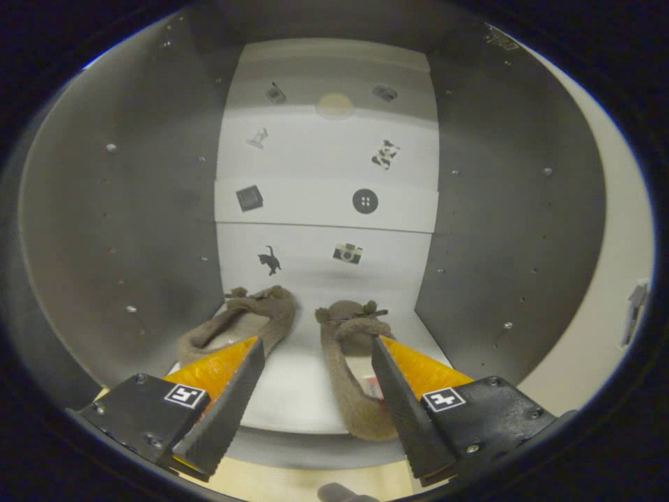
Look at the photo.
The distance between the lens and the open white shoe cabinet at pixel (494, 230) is 196 mm.
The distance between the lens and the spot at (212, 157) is 266 mm.
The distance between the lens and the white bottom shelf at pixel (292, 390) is 187 mm.
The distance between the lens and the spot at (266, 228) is 323 mm.
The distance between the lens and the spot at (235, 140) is 279 mm.
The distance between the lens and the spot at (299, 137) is 289 mm.
